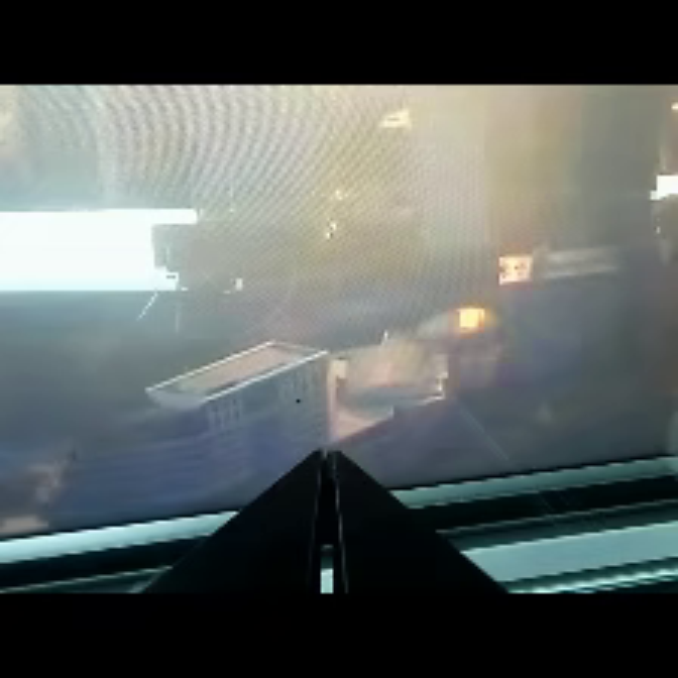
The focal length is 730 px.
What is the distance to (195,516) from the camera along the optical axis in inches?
15.68

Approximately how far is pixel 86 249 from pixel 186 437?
109 millimetres

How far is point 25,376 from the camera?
358 millimetres

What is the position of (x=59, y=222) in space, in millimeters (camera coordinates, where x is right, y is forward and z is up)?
(-118, 335, 59)

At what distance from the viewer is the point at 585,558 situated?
42.9cm

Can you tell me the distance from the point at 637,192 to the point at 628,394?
4.51 inches

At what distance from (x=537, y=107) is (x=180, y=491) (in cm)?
26.6

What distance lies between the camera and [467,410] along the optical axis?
39.8cm

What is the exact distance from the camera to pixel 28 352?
35.4cm

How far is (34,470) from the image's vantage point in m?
0.377

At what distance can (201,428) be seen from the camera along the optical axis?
14.97 inches

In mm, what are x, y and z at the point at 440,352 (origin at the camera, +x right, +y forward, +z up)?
(65, 383, -1)

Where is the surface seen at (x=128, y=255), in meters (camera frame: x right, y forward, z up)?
(-0.089, 0.344, 0.045)

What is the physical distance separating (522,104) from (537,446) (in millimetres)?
187

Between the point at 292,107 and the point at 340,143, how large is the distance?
28 millimetres

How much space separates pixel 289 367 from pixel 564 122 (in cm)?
18.0

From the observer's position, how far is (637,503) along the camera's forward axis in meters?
0.439

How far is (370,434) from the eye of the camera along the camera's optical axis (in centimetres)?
39.5
